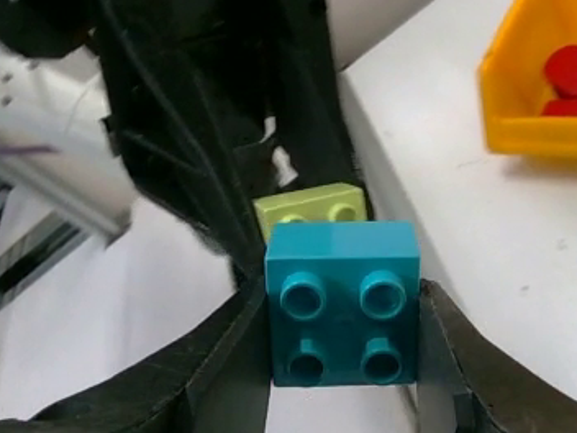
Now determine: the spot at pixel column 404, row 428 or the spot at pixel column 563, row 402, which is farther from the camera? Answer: The spot at pixel column 404, row 428
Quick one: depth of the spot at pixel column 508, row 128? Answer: 47.3 centimetres
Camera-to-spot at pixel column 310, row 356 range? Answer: 13.6 centimetres
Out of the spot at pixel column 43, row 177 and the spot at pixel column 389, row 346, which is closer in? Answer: The spot at pixel column 389, row 346
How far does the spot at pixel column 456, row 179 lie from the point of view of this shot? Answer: 54.0 centimetres
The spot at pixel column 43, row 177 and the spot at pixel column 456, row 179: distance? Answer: 51.8 centimetres
